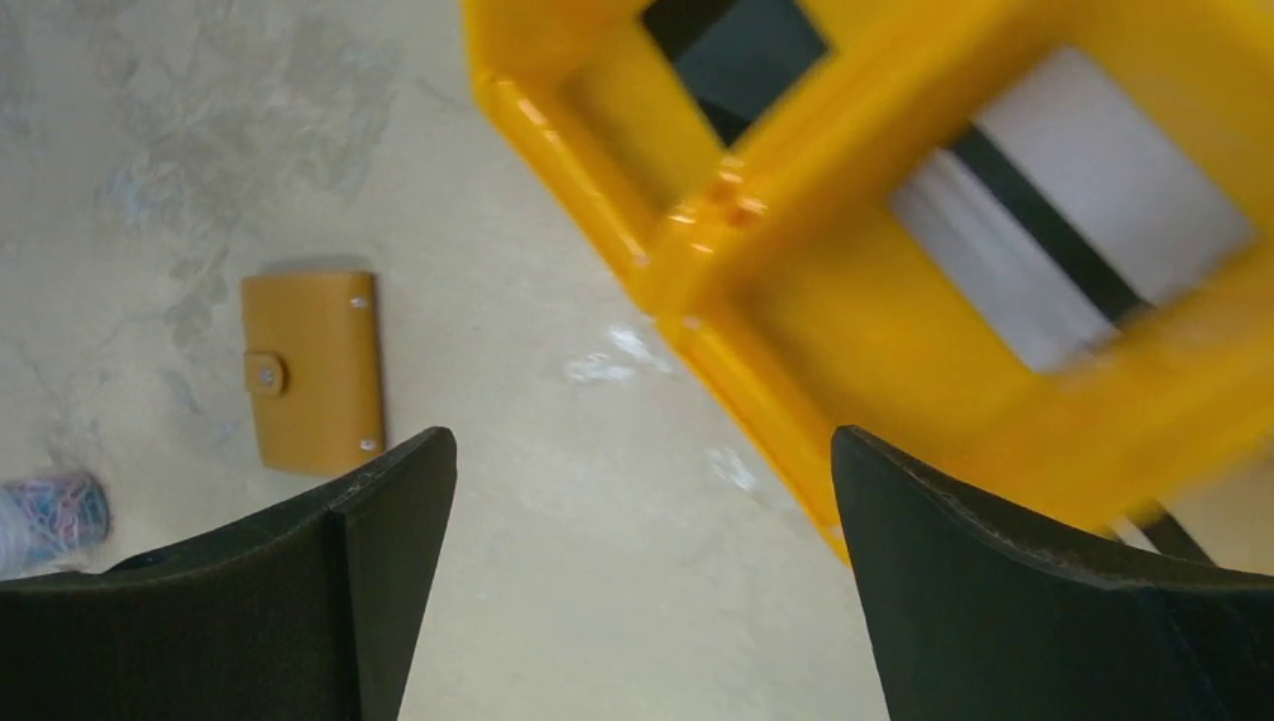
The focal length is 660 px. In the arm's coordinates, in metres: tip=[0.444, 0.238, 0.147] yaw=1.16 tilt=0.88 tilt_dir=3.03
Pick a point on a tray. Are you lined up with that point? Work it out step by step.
Tray: pixel (781, 301)
Where the gripper would land if lowered vertically: (728, 397)
Offset right in the picture ≈ 0.013 m
Offset up in the picture ≈ 0.035 m
Picture right, in the arm's axes = (cos(yaw), sin(yaw)) = (cos(1.16), sin(1.16)) = (0.399, 0.917)
Picture up, in the arm's axes = (-sin(yaw), cos(yaw)) = (-0.917, 0.399)
Move = offset right * picture right + offset up * picture up = 0.013 * (0.399, 0.917) + 0.035 * (-0.917, 0.399) = (-0.027, 0.026) m
New position = tip + move = (0.444, 0.238) + (-0.027, 0.026) = (0.417, 0.264) m
Distance to move = sqrt((-0.027)^2 + 0.026^2) = 0.037 m
Lined up (within 0.02 m)? 0.037 >= 0.02, so no
